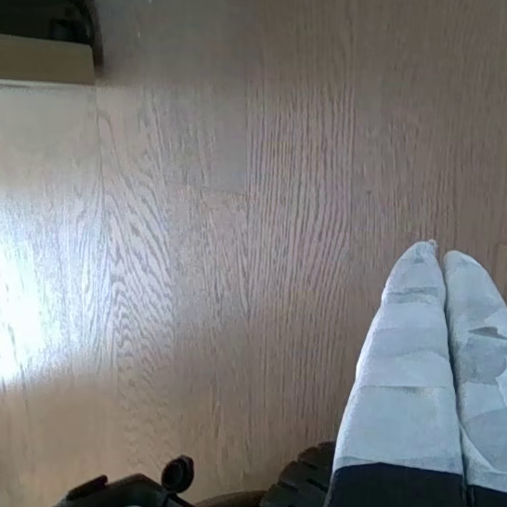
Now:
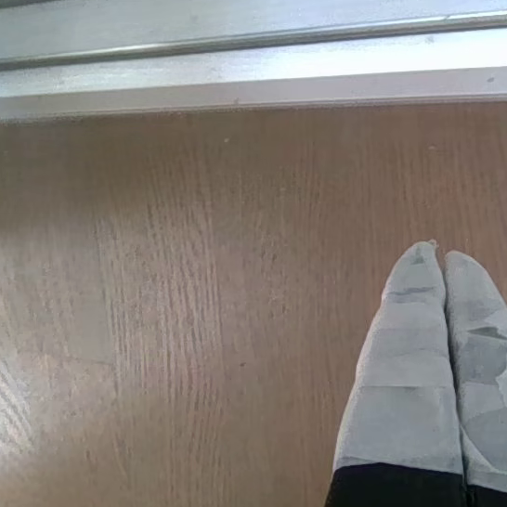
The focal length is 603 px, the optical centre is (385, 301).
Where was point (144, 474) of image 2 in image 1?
[263, 306]
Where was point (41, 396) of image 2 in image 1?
[181, 227]
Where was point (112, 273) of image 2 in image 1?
[257, 101]
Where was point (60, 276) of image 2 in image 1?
[210, 106]
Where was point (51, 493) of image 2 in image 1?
[180, 323]
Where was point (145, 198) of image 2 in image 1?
[295, 20]
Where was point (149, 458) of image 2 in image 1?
[269, 289]
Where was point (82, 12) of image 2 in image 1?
out of view
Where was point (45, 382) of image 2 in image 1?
[185, 213]
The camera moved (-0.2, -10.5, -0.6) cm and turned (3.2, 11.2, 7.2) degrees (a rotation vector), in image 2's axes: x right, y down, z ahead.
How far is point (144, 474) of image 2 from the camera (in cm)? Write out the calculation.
Same point in image 1: (263, 306)
Lens distortion: small
Without the rotation = (263, 306) rotated by (-3.2, -11.2, -7.2) degrees = (137, 365)
Disparity in y = 365 − 474 = -109 px
Pixels from centre = 365 − 301 = 64 px
Depth = (focal length × move down − pixels from centre × move ahead) ÷ disparity = (603 × (-10.5) − 64 × (-0.6)) ÷ (-109) = (-6331.5 − (-38.4)) ÷ (-109) = -6293.1 ÷ (-109) = 57.7 cm
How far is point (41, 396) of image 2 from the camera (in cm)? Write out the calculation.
Same point in image 1: (181, 227)
Lens distortion: small
Without the rotation = (181, 227) rotated by (-3.2, -11.2, -7.2) degrees = (33, 292)
Disparity in y = 292 − 396 = -104 px
Pixels from centre = 292 − 301 = -9 px
Depth = (focal length × move down − pixels from centre × move ahead) ÷ disparity = (603 × (-10.5) − (-9) × (-0.6)) ÷ (-104) = (-6331.5 − 5.4) ÷ (-104) = -6336.9 ÷ (-104) = 60.9 cm
